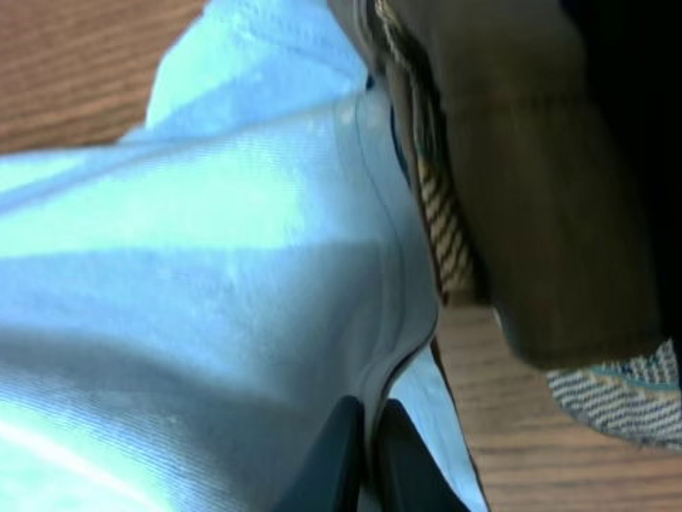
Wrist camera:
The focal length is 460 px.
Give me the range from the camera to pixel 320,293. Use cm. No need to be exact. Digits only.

17

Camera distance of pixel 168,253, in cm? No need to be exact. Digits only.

18

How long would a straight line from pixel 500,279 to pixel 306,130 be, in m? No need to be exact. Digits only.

0.11

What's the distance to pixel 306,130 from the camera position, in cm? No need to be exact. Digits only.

15

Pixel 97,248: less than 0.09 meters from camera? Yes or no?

no

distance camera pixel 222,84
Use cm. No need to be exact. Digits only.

15

